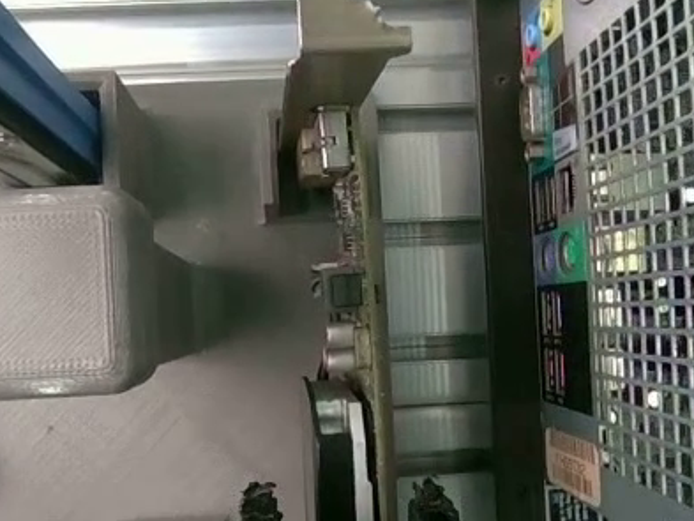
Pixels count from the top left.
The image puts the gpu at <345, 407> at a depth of 0.159 m.
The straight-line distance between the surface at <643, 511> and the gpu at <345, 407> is 0.075 m.
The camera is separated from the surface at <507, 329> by 0.226 m.
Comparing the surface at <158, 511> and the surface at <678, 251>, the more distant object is the surface at <158, 511>.
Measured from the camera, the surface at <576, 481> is 0.199 m away.
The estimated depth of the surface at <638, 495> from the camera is 0.165 m.
